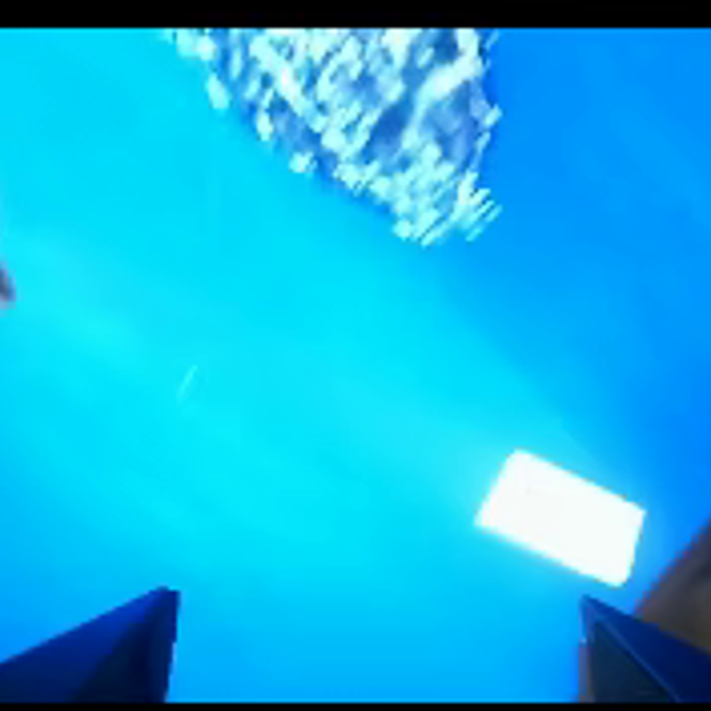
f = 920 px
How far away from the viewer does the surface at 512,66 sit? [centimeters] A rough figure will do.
39 centimeters.
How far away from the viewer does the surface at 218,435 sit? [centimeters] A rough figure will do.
40 centimeters.
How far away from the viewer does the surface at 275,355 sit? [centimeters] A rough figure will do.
39 centimeters.
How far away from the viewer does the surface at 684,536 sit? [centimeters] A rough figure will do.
45 centimeters.
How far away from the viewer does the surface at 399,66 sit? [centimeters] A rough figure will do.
38 centimeters.
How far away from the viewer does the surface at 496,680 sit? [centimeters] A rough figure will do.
45 centimeters.
